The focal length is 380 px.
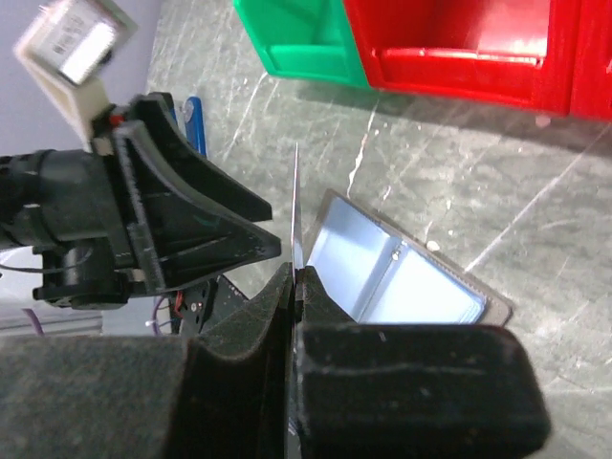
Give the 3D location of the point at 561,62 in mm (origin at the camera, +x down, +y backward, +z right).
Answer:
(-69, -155, 104)

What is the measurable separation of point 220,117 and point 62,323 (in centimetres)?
55.5

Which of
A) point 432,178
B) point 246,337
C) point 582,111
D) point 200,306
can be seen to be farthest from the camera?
point 200,306

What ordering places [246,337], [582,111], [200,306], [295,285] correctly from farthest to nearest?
[200,306] > [582,111] > [295,285] > [246,337]

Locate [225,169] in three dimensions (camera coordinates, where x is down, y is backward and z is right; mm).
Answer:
(-66, -435, -102)

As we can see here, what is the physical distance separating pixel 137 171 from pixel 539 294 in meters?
0.226

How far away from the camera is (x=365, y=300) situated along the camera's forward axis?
0.272 metres

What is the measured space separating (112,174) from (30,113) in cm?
51.2

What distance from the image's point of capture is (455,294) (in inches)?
8.86

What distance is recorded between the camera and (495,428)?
0.096ft

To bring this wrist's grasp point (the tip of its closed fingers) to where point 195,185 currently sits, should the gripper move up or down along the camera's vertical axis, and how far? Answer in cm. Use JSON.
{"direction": "up", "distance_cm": 4.4}

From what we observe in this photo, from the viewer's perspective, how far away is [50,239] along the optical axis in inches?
8.12

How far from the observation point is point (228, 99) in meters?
0.439

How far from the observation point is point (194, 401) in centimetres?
3.2

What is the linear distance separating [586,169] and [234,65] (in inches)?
14.57

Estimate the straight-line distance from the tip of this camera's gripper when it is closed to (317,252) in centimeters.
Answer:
15.7

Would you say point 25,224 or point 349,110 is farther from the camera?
point 349,110

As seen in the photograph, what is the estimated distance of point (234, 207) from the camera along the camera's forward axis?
26.4 cm

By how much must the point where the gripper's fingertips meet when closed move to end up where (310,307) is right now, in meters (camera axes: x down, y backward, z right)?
(0.004, 0.053, 0.002)

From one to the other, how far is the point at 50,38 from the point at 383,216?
216 millimetres

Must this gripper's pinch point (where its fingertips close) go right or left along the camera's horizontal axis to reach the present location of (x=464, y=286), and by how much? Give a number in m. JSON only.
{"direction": "right", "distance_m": 0.094}

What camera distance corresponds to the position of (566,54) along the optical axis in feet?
0.497

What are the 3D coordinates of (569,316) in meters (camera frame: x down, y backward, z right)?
(0.046, -0.189, 0.131)

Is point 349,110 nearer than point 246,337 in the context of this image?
No

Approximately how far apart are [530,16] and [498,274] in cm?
14.6

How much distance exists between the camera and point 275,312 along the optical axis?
0.309 ft

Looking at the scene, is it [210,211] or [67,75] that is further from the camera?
[210,211]
